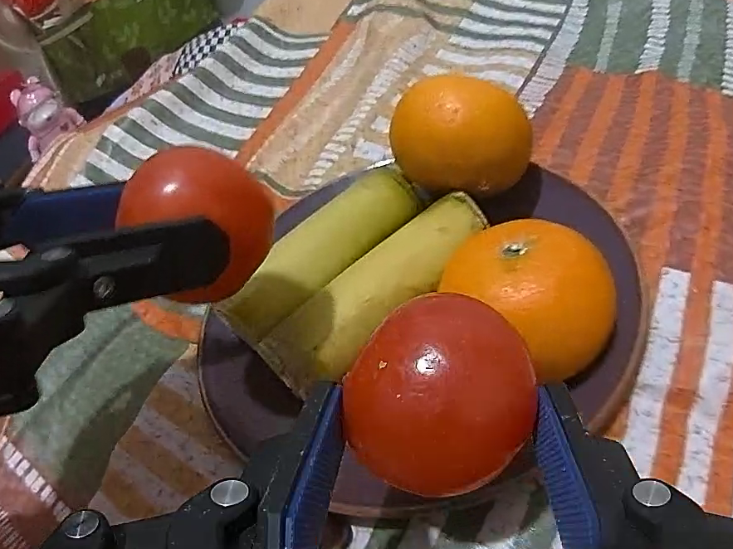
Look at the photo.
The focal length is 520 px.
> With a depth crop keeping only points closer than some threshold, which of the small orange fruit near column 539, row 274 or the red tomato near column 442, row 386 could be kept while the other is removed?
The red tomato
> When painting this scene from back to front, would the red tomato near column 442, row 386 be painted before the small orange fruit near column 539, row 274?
No
